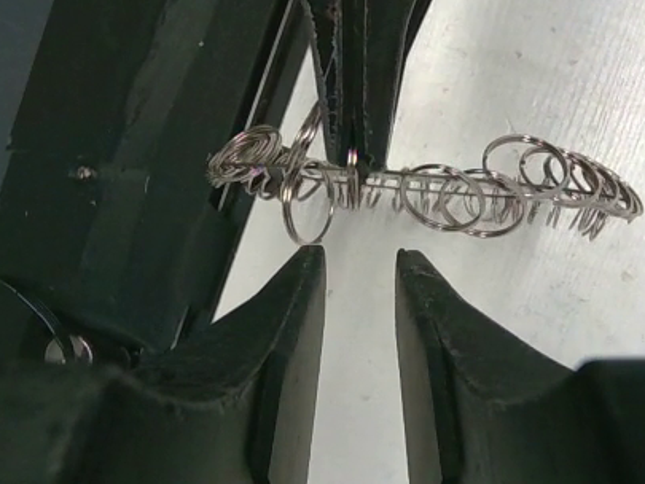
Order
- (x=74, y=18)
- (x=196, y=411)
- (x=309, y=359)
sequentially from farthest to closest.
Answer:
1. (x=74, y=18)
2. (x=309, y=359)
3. (x=196, y=411)

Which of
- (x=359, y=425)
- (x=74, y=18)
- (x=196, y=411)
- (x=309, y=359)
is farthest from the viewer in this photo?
(x=74, y=18)

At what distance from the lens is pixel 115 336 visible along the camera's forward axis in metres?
0.372

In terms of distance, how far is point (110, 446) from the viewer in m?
0.038

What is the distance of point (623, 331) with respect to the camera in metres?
0.301

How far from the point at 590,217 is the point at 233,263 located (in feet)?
0.621

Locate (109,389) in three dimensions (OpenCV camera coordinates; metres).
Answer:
(-0.012, 0.008, 0.037)

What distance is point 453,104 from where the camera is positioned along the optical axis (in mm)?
315

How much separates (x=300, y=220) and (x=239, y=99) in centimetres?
7.5

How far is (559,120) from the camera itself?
0.301 metres

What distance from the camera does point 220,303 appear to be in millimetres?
356

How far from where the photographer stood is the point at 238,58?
34.4 centimetres

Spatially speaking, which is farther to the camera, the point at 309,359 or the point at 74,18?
the point at 74,18

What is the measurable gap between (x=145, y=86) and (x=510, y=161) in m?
0.207

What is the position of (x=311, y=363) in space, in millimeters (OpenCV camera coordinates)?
(-2, 23, 122)

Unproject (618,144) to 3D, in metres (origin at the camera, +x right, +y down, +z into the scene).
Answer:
(0.146, -0.048, 0.295)

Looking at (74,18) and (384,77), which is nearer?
(384,77)

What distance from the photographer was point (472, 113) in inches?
12.30

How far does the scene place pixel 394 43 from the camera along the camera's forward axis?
116 mm

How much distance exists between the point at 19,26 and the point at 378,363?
0.947ft

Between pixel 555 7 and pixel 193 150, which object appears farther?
pixel 193 150

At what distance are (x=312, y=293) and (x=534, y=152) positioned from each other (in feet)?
0.716
